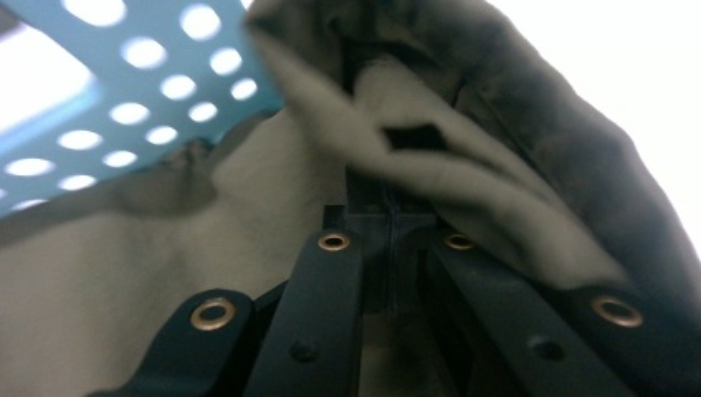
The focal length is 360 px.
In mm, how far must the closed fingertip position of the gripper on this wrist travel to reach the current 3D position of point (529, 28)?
102

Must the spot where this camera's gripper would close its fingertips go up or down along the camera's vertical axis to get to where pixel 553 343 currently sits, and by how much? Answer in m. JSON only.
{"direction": "down", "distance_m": 0.019}

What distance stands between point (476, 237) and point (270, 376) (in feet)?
0.16

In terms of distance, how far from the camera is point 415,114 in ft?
0.27

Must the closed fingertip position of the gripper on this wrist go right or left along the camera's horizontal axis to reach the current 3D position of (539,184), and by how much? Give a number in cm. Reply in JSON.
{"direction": "right", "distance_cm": 3.0}

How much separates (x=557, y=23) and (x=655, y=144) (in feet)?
0.20

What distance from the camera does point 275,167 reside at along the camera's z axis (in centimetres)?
9.4

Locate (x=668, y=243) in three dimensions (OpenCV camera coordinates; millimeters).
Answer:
(56, 8, 63)

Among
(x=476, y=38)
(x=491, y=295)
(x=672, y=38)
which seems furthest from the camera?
(x=672, y=38)

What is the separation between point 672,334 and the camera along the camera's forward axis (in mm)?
53

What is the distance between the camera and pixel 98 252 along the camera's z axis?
90mm

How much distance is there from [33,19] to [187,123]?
48 mm

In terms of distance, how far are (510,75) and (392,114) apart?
0.03m

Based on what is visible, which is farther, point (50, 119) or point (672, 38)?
point (672, 38)

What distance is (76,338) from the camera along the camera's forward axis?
0.276 feet

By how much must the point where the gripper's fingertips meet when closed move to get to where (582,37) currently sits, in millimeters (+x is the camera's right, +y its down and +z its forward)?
(86, -68, 35)

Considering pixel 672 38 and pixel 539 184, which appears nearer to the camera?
pixel 539 184

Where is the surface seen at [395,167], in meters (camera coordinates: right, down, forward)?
(0.010, -0.007, 0.081)

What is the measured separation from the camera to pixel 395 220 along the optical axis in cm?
8.0

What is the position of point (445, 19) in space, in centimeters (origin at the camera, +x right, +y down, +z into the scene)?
(2.2, -4.1, 8.2)

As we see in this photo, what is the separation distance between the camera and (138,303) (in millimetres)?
89

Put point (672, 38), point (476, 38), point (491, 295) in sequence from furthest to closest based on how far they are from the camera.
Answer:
point (672, 38) > point (476, 38) > point (491, 295)

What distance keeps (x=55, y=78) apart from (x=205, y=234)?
4.8 cm

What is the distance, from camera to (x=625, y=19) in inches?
5.81

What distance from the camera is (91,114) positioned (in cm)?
9.0

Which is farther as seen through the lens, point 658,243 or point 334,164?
point 334,164
